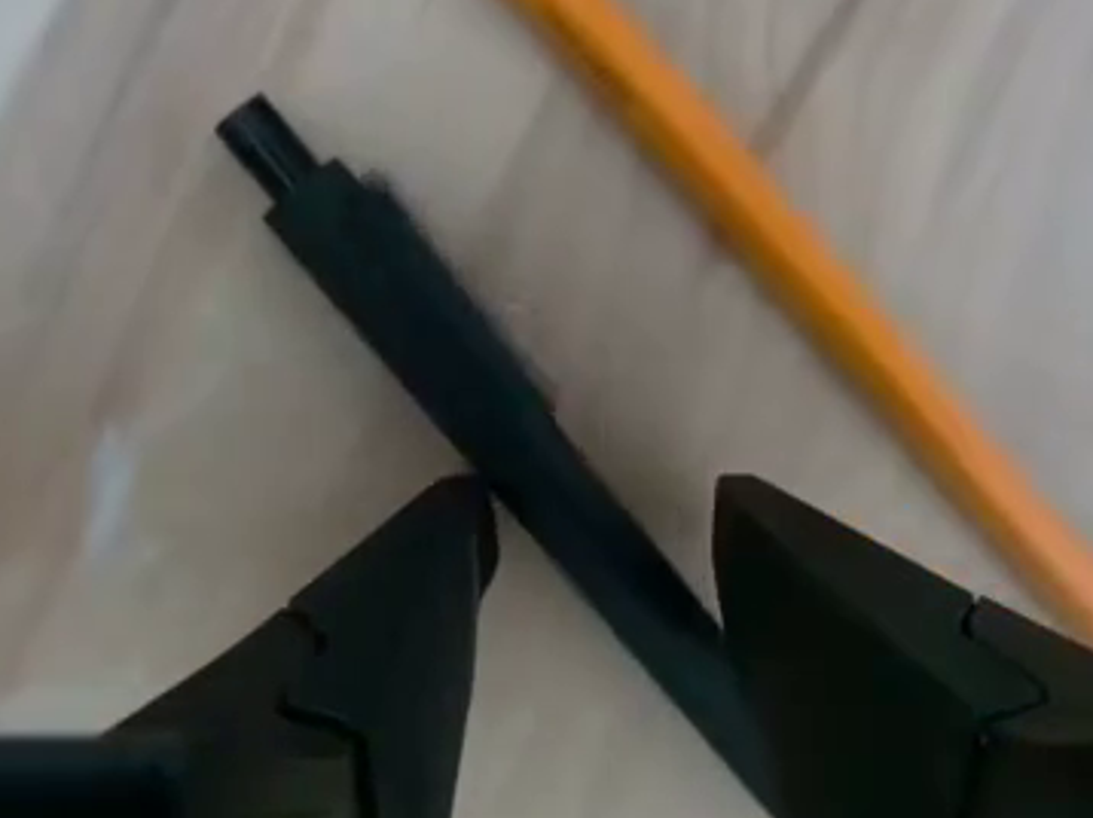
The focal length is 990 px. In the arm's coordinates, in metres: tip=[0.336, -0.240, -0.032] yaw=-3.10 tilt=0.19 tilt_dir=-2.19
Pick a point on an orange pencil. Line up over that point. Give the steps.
Orange pencil: at (728, 209)
Spot straight below the gripper: (581, 511)
Gap right in the image ≈ 0.015 m
Gap up in the image ≈ 0.032 m
Image right, in the arm's axes = (cos(yaw), sin(yaw)) = (cos(-3.10), sin(-3.10)) = (-0.999, -0.042)
Image up, in the arm's axes = (-sin(yaw), cos(yaw)) = (0.042, -0.999)
Move = gap right * image right + gap up * image up = 0.015 * (-0.999, -0.042) + 0.032 * (0.042, -0.999) = (-0.014, -0.033) m
Goal = tip + move = (0.336, -0.240) + (-0.014, -0.033) = (0.322, -0.273) m
Distance to move = sqrt((-0.014)^2 + (-0.033)^2) = 0.036 m
Lined up to begin with (within 0.02 m)? 0.036 >= 0.02, so no
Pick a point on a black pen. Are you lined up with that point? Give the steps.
Black pen: at (483, 392)
Spot straight below the gripper: (581, 511)
Gap right in the image ≈ -0.011 m
Gap up in the image ≈ 0.014 m
Image right, in the arm's axes = (cos(yaw), sin(yaw)) = (cos(-3.10), sin(-3.10)) = (-0.999, -0.042)
Image up, in the arm's axes = (-sin(yaw), cos(yaw)) = (0.042, -0.999)
Move = gap right * image right + gap up * image up = -0.011 * (-0.999, -0.042) + 0.014 * (0.042, -0.999) = (0.012, -0.014) m
Goal = tip + move = (0.336, -0.240) + (0.012, -0.014) = (0.348, -0.254) m
Distance to move = sqrt(0.012^2 + (-0.014)^2) = 0.018 m
Lined up (within 0.02 m)? 0.018 < 0.02, so yes
